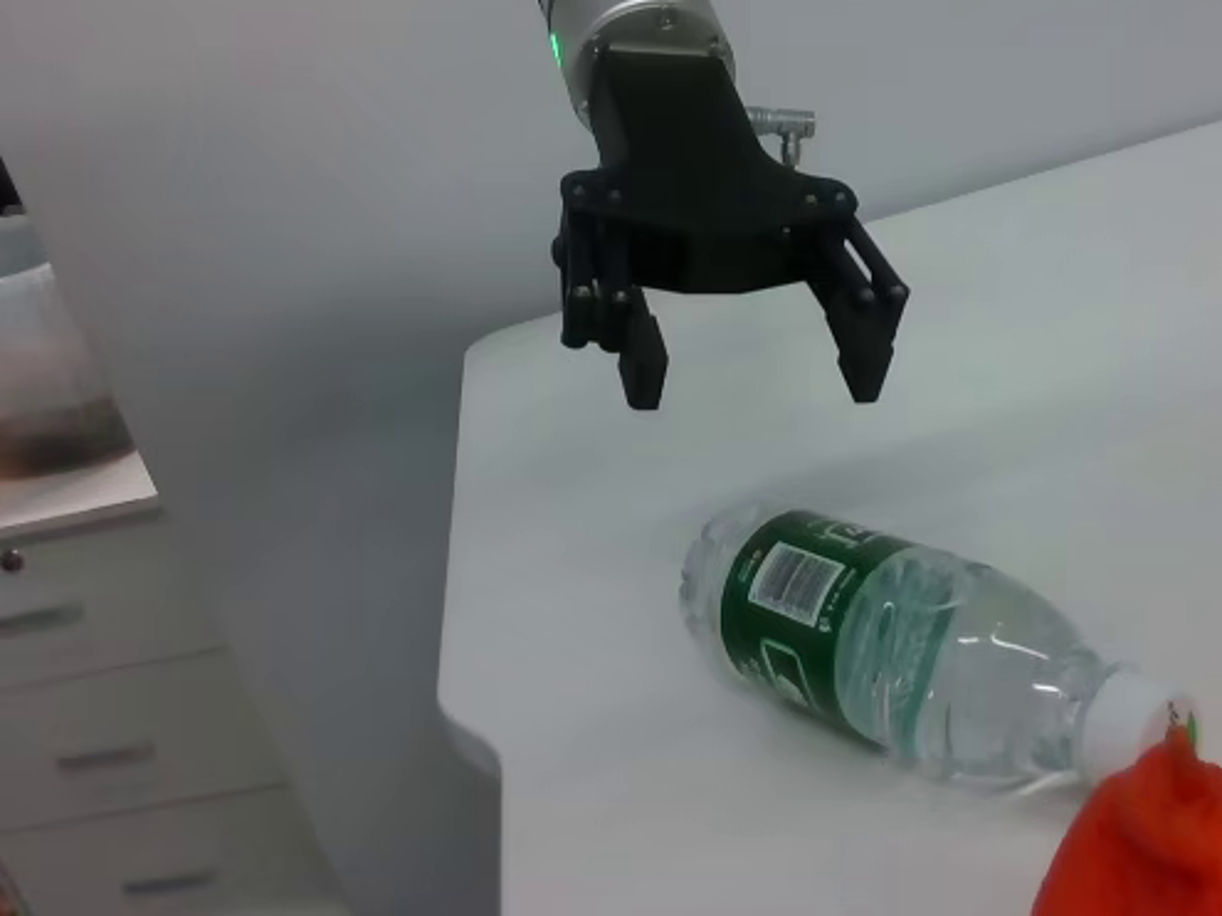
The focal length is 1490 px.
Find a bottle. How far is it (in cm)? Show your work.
Pixel: (914, 645)
Endpoints: (888, 750), (983, 565)
Span in the image = √((983 − 888)² + (750 − 565)²) = 208 px
True span ≈ 6.0 cm
Depth = focal length × true span / span in the image = 1490 × 6.0 / 208 = 43.0 cm
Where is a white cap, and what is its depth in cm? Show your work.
Pixel: (1131, 712)
Endpoints: (1080, 739), (1185, 694)
Span in the image = √((1185 − 1080)² + (739 − 694)²) = 114 px
True span ≈ 3.0 cm
Depth = focal length × true span / span in the image = 1490 × 3.0 / 114 = 39.2 cm
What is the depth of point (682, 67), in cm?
48.3
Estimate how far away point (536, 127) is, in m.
0.871
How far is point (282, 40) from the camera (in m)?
0.827
